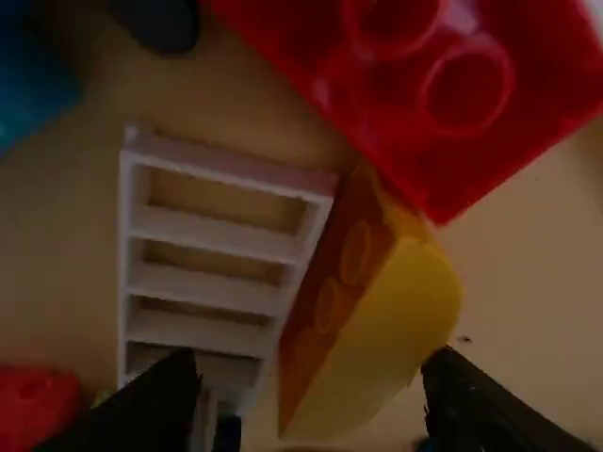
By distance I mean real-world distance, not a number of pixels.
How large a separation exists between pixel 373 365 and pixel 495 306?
0.062 meters

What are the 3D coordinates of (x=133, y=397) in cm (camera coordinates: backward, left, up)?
(-6.5, 3.1, -3.0)

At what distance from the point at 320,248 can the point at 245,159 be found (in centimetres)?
2.5

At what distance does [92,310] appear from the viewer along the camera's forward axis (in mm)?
103

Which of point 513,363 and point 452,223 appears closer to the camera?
point 452,223

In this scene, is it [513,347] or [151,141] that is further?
[513,347]

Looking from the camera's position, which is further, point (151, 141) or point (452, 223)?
point (452, 223)

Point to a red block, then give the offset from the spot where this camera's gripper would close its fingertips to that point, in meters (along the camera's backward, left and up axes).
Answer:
(424, 85), offset (0.043, -0.016, 0.055)

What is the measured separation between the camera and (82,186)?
0.079 m

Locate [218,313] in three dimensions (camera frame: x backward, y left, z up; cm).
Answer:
(-9.7, 2.4, -2.2)

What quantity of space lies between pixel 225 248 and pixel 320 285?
0.022 metres

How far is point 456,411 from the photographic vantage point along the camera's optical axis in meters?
0.075

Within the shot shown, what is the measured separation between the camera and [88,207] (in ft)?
0.271

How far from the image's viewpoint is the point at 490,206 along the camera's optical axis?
90mm

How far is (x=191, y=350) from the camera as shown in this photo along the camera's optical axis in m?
0.091

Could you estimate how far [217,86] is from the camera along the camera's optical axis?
69 millimetres

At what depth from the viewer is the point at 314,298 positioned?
0.078 metres

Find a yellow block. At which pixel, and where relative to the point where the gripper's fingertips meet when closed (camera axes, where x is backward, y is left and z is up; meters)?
(372,333), offset (0.029, -0.011, 0.016)

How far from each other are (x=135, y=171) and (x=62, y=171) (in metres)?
0.021
